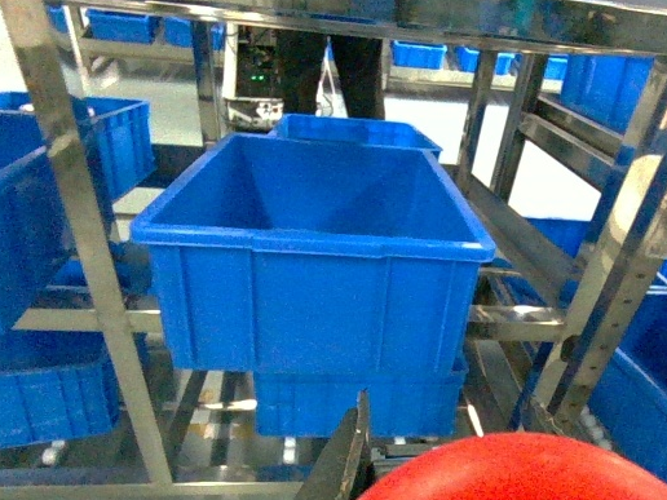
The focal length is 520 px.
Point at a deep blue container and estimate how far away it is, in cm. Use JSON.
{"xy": [307, 256], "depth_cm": 50.7}
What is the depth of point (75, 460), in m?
1.205
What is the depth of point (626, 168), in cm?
65.3
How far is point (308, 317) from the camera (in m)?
0.547
